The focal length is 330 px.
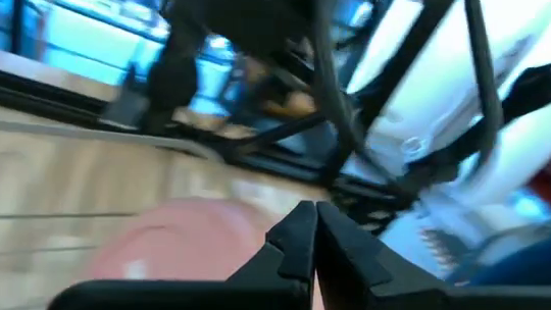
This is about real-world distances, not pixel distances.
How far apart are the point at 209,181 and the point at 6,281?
0.297 metres

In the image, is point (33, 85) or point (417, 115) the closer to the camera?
point (33, 85)

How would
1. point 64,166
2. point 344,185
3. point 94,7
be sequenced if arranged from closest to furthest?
point 64,166 < point 344,185 < point 94,7

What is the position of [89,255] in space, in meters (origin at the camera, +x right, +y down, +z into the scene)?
(-0.203, 0.110, 0.358)

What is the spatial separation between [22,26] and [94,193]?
1.437 meters

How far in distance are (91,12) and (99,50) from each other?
1.246 ft

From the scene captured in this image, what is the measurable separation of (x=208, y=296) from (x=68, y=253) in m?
0.392

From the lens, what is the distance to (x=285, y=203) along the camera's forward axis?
59.4 centimetres

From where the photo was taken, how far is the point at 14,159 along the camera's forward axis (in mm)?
418

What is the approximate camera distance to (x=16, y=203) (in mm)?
371

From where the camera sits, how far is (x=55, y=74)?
59.8 cm

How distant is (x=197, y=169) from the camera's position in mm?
565

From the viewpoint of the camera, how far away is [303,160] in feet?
2.292

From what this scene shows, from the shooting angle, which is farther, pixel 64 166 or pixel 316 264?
pixel 64 166

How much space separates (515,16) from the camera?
261.5 centimetres

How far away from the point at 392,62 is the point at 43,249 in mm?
563

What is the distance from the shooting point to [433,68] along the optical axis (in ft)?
8.815

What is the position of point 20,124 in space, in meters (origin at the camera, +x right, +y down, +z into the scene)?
(-0.368, -0.044, 0.473)

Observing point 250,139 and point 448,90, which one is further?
point 448,90

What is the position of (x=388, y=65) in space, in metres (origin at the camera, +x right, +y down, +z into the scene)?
(0.197, -0.156, 0.575)

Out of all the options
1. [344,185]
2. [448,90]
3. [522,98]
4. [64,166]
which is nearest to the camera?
[64,166]

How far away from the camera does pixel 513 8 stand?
2.581 meters

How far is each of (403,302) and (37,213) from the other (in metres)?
0.439
